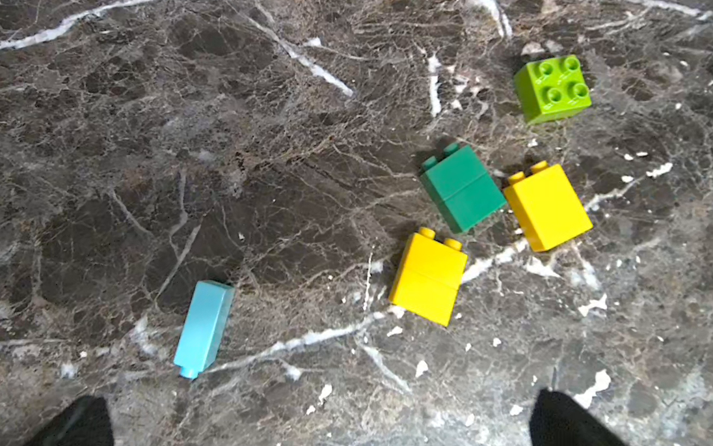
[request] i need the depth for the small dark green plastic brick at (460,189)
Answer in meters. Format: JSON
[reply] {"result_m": 0.26}
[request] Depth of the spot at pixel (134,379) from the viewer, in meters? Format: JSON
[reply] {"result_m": 0.24}
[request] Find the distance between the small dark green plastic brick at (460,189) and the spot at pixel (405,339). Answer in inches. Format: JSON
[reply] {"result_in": 3}
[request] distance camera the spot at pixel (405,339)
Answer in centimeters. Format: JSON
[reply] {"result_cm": 26}
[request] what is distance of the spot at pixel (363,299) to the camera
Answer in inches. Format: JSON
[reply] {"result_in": 10}
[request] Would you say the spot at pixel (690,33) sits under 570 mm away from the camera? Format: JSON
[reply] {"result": true}
